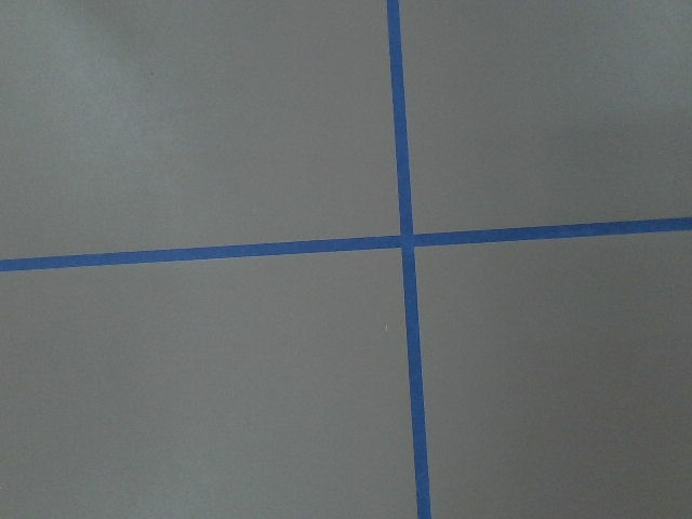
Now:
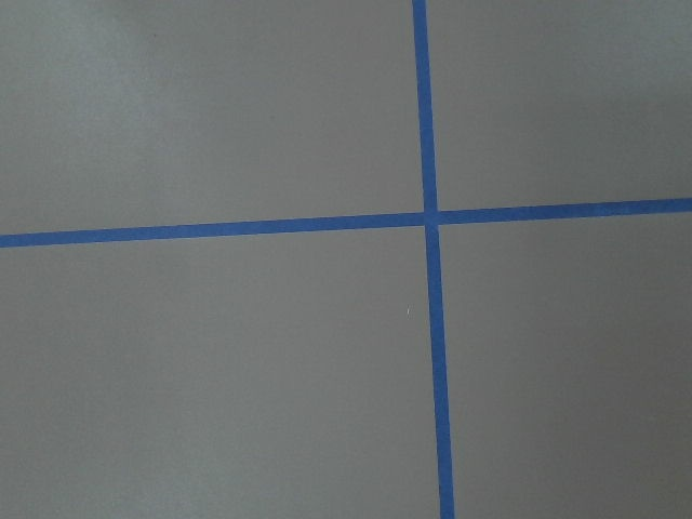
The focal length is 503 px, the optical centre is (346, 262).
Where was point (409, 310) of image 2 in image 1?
[387, 327]
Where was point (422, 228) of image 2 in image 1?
[399, 250]
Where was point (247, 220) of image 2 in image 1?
[236, 243]
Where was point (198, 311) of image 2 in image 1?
[190, 329]
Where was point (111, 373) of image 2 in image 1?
[109, 388]
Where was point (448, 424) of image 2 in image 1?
[424, 434]
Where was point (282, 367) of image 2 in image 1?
[269, 381]
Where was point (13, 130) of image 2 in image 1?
[19, 161]
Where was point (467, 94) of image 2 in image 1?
[439, 126]
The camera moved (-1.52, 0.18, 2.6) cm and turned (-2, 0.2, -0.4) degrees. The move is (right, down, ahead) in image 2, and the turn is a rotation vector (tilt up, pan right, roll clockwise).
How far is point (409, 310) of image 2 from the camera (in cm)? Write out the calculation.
In image 1: (387, 327)
Lens distortion: small
Without the rotation = (387, 327) rotated by (2, -0.2, 0.4) degrees = (385, 309)
Disparity in x = 385 - 409 = -24 px
Pixels from centre = 385 - 346 = 39 px
Depth = (focal length * move right - pixels from centre * move ahead) / disparity = (503 * (-1.52) - 39 * 2.6) / (-24) = (-764.56 - 101.4) / (-24) = -865.96 / (-24) = 36.1 cm
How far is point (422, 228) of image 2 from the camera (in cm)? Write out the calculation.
In image 1: (399, 250)
Lens distortion: small
Without the rotation = (399, 250) rotated by (2, -0.2, 0.4) degrees = (397, 233)
Disparity in x = 397 - 422 = -25 px
Pixels from centre = 397 - 346 = 51 px
Depth = (focal length * move right - pixels from centre * move ahead) / disparity = (503 * (-1.52) - 51 * 2.6) / (-25) = (-764.56 - 132.6) / (-25) = -897.16 / (-25) = 35.9 cm
